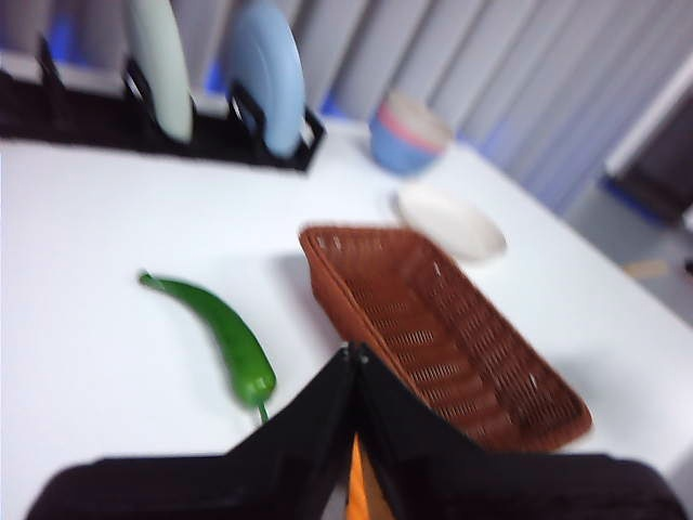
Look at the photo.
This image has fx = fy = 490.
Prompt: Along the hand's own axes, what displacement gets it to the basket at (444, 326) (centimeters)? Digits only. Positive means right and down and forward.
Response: [9.8, 18.3, 36.2]

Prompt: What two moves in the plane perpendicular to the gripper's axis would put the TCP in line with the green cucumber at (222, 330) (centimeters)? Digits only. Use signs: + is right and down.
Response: [-10.7, 12.2]

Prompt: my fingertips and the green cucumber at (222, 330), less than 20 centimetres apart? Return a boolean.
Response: false

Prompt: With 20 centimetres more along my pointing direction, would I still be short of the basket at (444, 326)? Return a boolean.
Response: true

